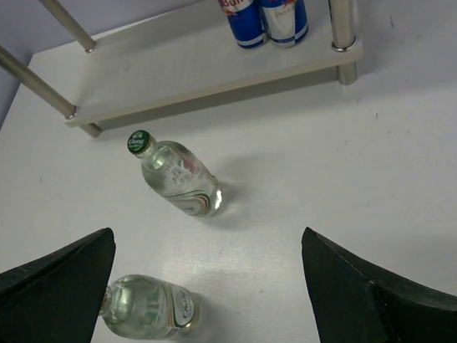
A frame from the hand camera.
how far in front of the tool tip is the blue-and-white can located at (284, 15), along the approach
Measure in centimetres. 34 cm.
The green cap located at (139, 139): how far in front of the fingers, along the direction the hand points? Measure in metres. 0.18 m.
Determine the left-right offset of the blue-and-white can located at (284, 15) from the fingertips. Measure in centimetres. Right by 8 cm.
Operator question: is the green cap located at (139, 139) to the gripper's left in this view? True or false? True.
